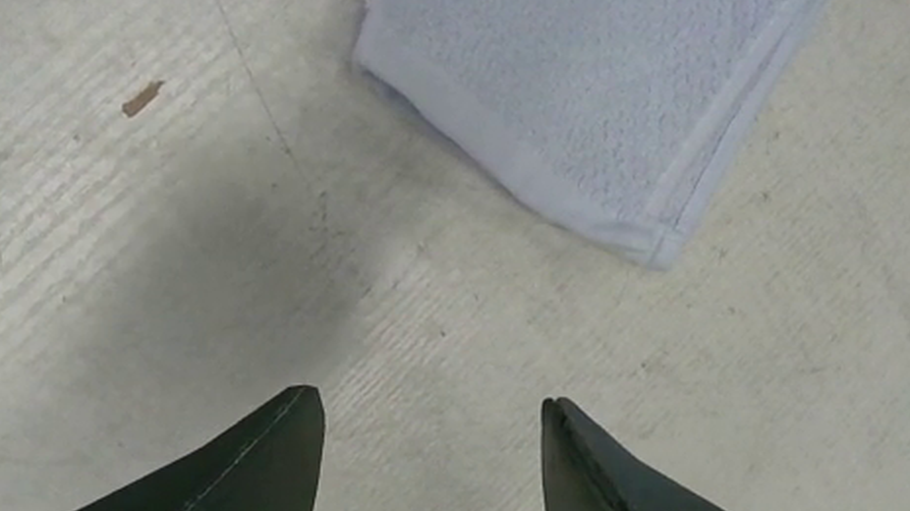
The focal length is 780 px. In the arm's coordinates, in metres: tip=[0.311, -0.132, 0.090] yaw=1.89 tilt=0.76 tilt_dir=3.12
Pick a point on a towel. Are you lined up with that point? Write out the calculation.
Towel: at (590, 10)
Where the gripper would land, going straight down: (356, 334)
Gap right in the picture ≈ 0.070 m
Gap up in the picture ≈ 0.094 m
Picture right, in the arm's axes = (cos(yaw), sin(yaw)) = (cos(1.89), sin(1.89)) = (-0.314, 0.949)
Picture up, in the arm's axes = (-sin(yaw), cos(yaw)) = (-0.949, -0.314)
Move = gap right × picture right + gap up × picture up = 0.070 × (-0.314, 0.949) + 0.094 × (-0.949, -0.314) = (-0.111, 0.037) m
Goal = tip + move = (0.311, -0.132) + (-0.111, 0.037) = (0.200, -0.095) m
Length of the move = √((-0.111)² + 0.037²) = 0.117 m
Lined up (within 0.02 m)? 0.117 ≥ 0.02, so no
